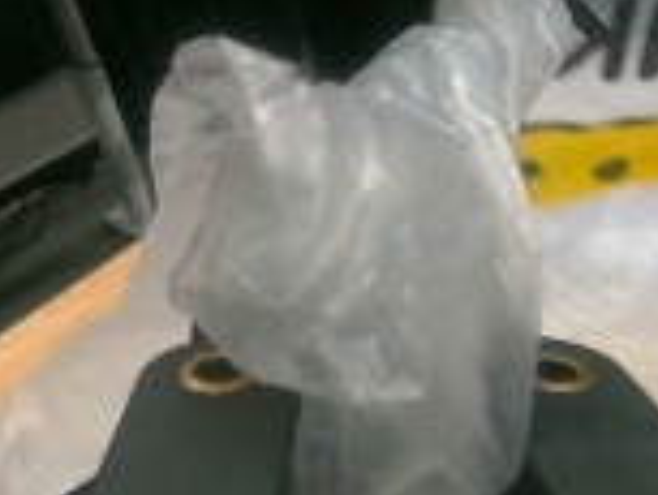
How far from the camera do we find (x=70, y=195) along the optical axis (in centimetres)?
208.4

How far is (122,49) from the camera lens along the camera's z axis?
1.884m

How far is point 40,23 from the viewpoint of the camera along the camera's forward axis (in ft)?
5.793

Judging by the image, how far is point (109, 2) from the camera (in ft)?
5.993

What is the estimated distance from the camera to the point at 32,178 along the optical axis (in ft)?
6.476

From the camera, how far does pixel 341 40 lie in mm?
1876

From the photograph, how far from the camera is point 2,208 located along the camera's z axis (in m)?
2.023
